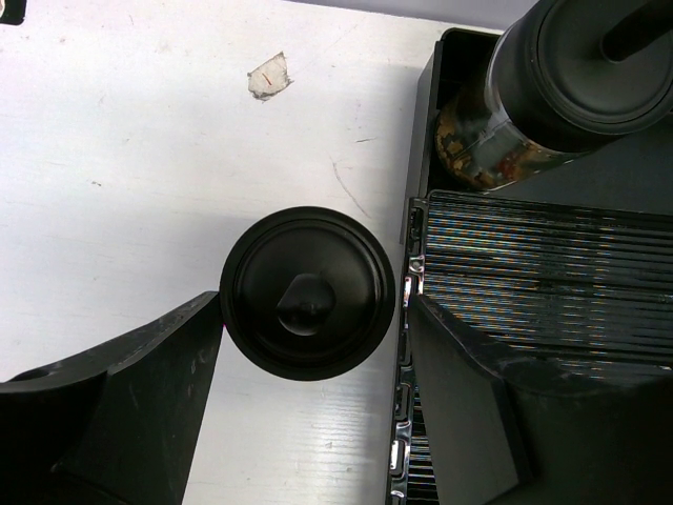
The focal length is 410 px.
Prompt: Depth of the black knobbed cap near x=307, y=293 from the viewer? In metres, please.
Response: 0.130 metres

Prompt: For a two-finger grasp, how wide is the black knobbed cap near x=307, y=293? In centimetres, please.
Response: 5.7 centimetres

